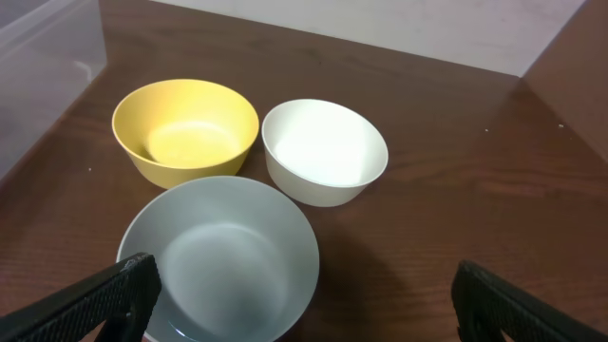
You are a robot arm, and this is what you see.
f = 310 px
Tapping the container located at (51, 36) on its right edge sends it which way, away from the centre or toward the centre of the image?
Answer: Away from the centre
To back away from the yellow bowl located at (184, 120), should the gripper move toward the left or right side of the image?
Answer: Right
